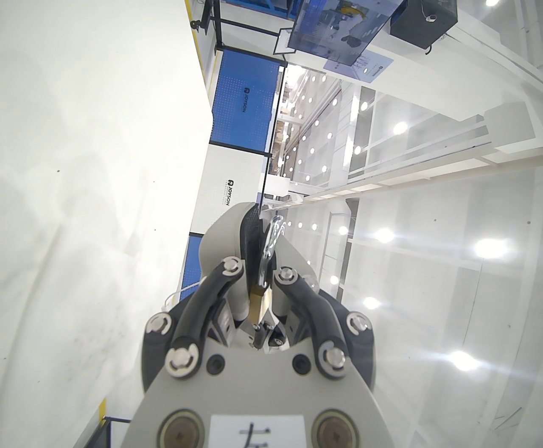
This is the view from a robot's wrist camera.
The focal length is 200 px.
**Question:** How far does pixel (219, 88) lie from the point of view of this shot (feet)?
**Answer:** 9.8

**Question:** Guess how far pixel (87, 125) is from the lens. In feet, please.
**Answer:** 0.5

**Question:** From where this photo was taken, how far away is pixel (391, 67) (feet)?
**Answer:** 9.0

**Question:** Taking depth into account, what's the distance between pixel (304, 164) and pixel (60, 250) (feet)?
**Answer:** 34.6

